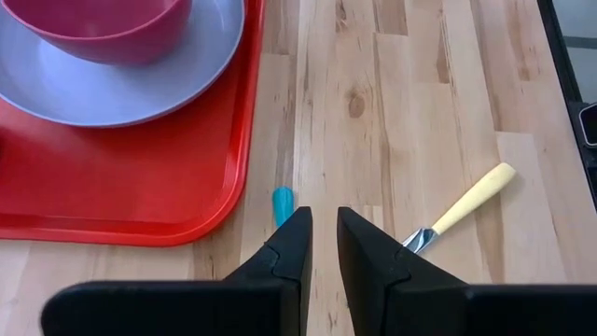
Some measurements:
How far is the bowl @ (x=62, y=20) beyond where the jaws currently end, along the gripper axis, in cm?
20.6
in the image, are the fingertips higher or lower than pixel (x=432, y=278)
higher
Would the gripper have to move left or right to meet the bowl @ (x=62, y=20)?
left
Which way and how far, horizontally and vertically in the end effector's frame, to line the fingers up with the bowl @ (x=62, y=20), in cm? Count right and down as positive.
-22.7, -9.1
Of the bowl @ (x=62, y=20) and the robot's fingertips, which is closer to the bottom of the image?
the robot's fingertips
